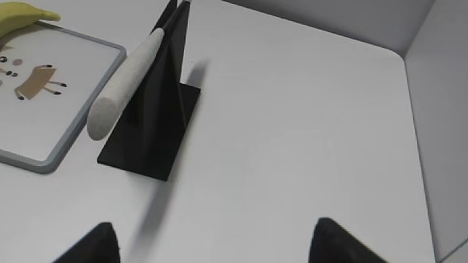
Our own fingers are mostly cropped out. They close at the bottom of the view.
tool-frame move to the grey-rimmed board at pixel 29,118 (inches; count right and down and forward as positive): [-7.8, 1.8, 12.1]
